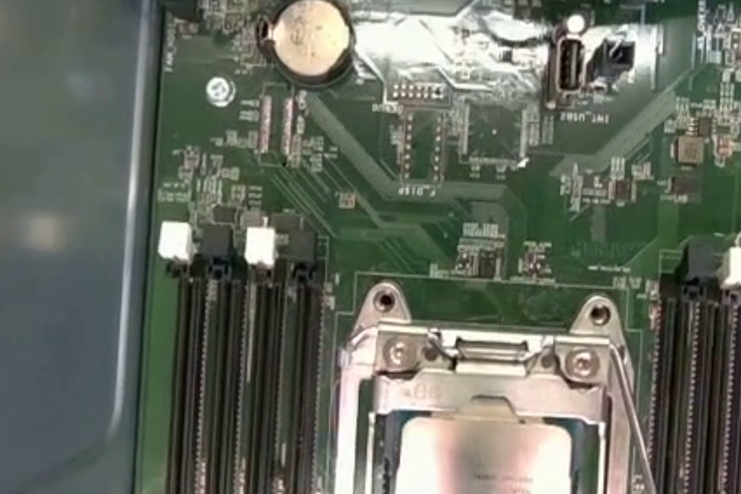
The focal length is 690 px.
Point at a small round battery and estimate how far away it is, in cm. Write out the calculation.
Pixel: (310, 40)
Opposite edges: (286, 4), (336, 79)
Span in pixels = √((336 − 286)² + (79 − 4)²) = 90 px
Actual span ≈ 2.3 cm
Distance = focal length × actual span / span in pixels = 690 × 2.3 / 90 = 17.6 cm
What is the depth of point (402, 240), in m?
0.182
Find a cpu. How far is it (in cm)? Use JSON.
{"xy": [428, 468], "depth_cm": 17.3}
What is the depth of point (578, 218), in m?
0.182
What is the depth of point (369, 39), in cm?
18.2
